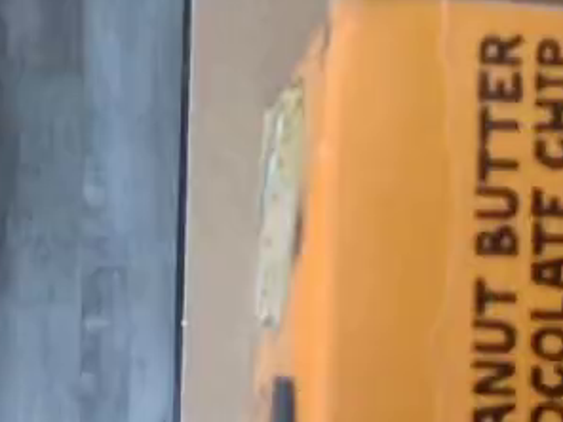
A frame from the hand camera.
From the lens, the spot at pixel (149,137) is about 98.2 cm away.
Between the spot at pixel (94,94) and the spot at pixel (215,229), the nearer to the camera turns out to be the spot at pixel (215,229).
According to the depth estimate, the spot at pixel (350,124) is 11.6 cm from the camera.
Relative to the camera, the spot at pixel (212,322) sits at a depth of 26.3 cm.
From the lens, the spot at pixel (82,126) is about 97.8 cm away.
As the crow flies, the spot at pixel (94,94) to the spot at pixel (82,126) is 3.0 cm.
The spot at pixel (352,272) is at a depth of 11.7 cm.
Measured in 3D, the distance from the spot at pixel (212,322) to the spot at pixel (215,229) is 2.1 cm.
